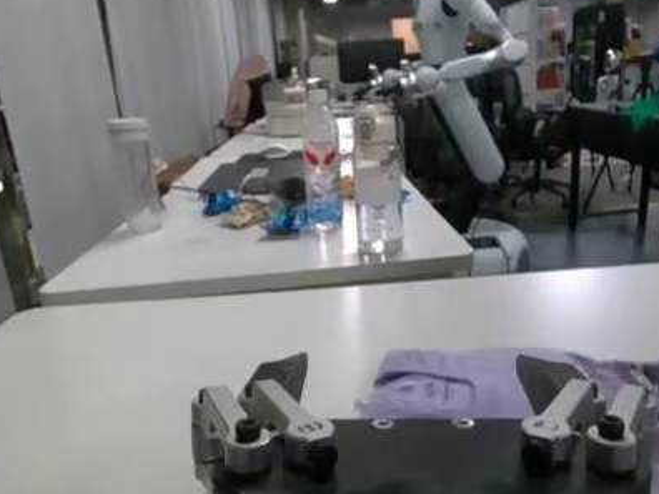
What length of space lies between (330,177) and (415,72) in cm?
130.4

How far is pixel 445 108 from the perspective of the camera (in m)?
2.25

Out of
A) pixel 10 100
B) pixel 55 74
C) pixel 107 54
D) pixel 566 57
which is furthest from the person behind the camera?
pixel 566 57

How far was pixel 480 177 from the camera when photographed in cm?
233.6

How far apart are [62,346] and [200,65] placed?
14.785ft

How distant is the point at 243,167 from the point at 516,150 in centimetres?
274.5

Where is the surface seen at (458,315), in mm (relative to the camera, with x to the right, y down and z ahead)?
(138, 72, 575)

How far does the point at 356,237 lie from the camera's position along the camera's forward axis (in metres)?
0.86

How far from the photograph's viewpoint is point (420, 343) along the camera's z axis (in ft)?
1.73

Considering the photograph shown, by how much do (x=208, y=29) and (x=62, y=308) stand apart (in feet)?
15.92

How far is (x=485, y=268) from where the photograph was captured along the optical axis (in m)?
2.26

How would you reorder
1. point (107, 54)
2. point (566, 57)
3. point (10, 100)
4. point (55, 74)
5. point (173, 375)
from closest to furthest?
point (173, 375) < point (10, 100) < point (55, 74) < point (107, 54) < point (566, 57)

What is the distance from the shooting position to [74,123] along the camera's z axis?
2490mm

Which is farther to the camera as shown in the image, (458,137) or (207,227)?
(458,137)

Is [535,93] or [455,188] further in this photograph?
[535,93]

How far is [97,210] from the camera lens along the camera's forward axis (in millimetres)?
2686

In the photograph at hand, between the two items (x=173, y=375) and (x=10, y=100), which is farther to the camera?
(x=10, y=100)

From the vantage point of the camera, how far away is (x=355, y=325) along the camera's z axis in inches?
22.52

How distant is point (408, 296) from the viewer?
0.63 metres

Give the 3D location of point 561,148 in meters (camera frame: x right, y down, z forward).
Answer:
(1.570, -0.661, 3.565)

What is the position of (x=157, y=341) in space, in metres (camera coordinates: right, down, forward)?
(-0.174, 0.097, 0.579)

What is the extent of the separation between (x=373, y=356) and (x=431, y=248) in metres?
0.30

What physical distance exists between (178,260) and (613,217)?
3.33 m
